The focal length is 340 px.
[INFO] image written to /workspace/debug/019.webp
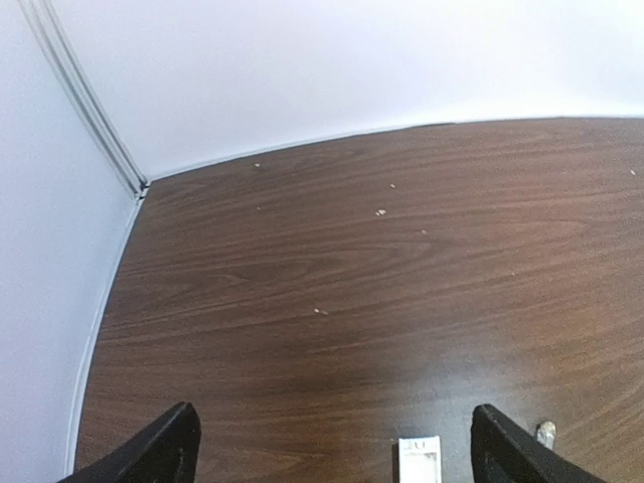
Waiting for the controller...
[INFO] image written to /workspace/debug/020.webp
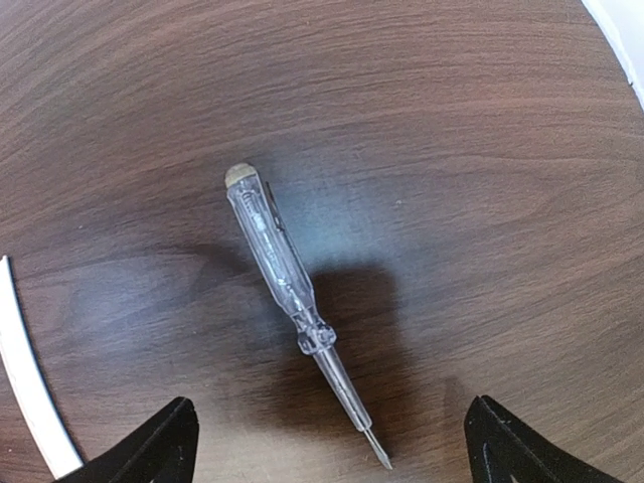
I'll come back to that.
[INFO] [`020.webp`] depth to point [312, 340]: 4.7 inches.
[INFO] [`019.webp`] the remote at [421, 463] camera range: 8.0 inches.
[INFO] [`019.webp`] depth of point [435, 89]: 18.5 inches.
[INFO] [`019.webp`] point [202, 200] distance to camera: 18.2 inches.
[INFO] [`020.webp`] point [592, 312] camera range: 4.9 inches.
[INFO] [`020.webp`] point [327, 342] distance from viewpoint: 4.7 inches.
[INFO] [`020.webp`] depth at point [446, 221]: 5.1 inches.
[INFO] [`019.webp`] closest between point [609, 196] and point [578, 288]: Point [578, 288].
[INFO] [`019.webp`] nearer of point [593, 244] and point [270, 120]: Point [593, 244].
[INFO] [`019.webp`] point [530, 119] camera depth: 19.0 inches.
